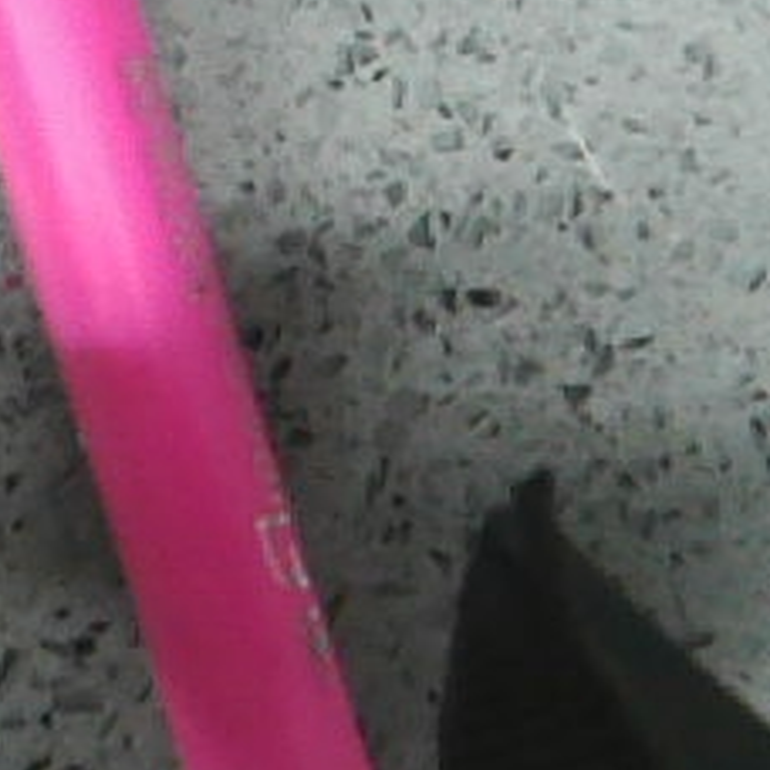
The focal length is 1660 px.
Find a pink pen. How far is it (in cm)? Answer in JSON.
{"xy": [167, 420], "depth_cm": 13.5}
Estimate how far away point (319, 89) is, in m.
0.15
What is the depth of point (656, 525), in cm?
15.5
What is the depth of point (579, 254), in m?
0.15
